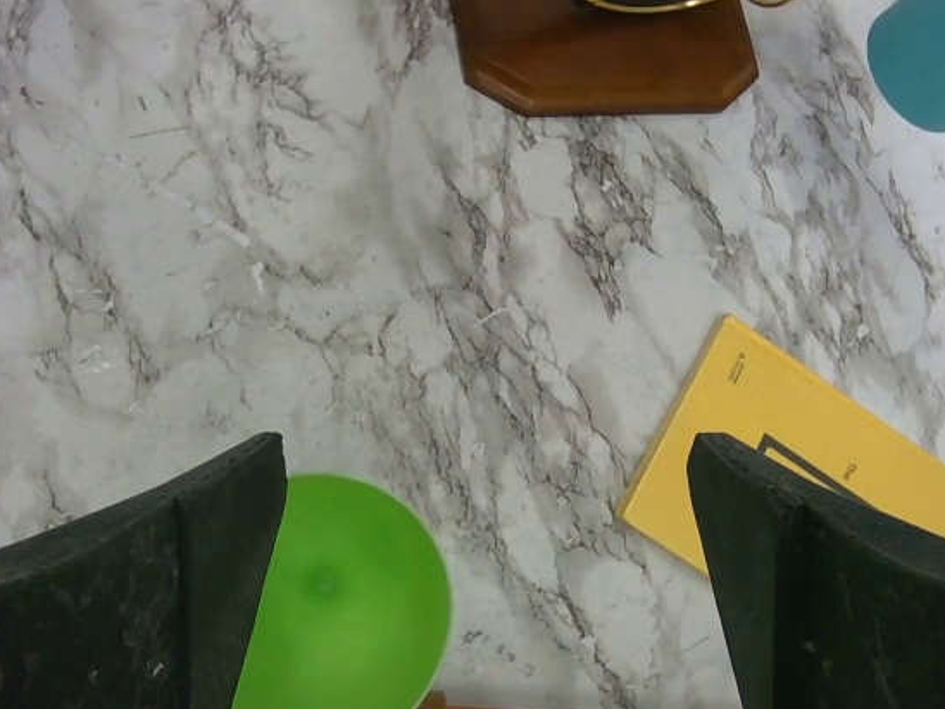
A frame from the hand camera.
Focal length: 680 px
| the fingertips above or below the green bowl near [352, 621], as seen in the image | above |
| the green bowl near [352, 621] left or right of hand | left |
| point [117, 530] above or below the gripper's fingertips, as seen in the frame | below |
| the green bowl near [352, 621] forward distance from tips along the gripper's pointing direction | 14 millimetres |
